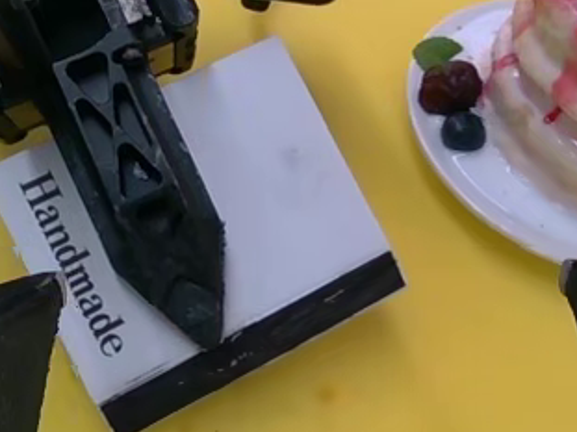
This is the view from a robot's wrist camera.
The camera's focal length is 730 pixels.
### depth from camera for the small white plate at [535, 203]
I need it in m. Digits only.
0.225

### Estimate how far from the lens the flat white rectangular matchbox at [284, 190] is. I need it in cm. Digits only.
18.1

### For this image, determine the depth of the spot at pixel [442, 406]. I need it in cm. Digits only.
19.8

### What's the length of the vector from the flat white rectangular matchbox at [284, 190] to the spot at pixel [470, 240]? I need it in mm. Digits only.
77

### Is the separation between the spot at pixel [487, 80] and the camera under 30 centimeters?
yes

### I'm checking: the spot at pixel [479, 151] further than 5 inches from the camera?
yes

